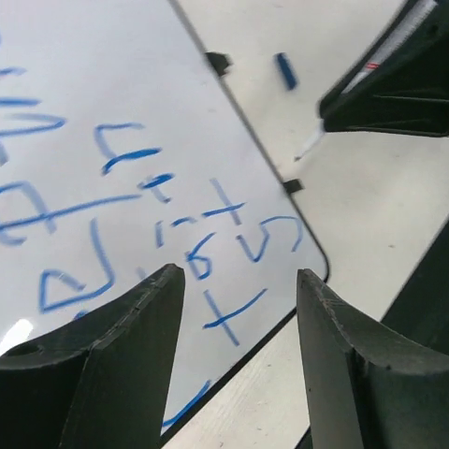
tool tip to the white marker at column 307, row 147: 12.8 inches
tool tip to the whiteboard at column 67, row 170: 6.8 inches
